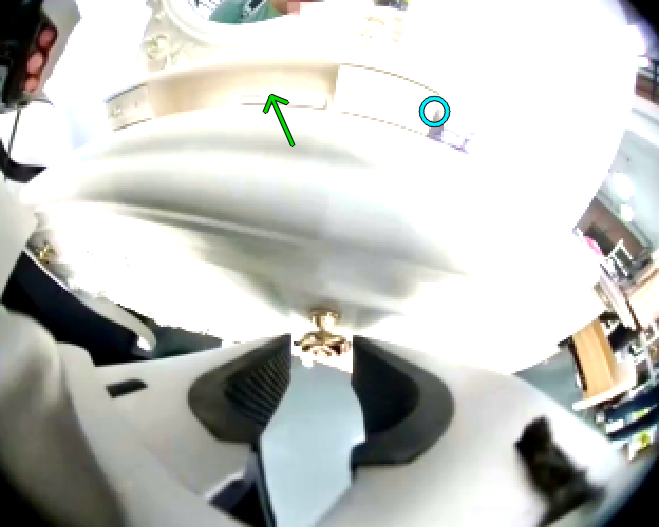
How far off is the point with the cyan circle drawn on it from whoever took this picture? About 218 millimetres
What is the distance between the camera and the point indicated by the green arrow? About 243 millimetres
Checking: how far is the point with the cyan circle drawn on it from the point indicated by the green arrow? About 310 millimetres
